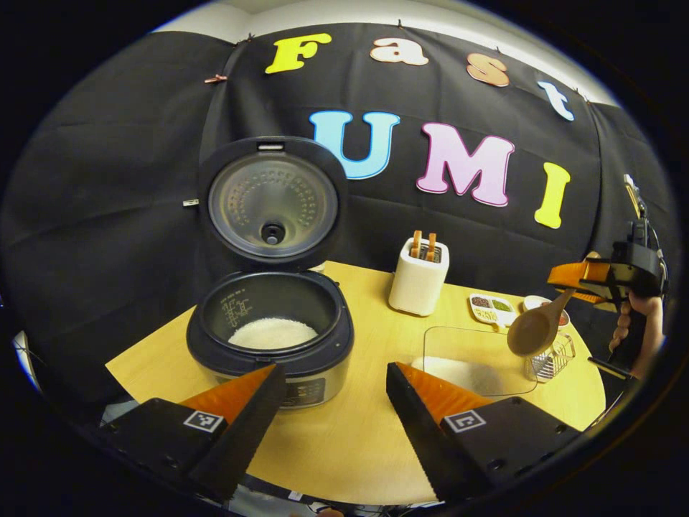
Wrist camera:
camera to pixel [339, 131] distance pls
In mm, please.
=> Roughly 710 mm.
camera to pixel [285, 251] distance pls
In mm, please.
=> Roughly 391 mm.
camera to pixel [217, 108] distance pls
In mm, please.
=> Roughly 730 mm.
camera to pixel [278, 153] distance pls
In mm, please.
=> Roughly 265 mm.
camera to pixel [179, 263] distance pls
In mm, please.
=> Roughly 804 mm.
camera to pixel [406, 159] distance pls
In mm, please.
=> Roughly 667 mm.
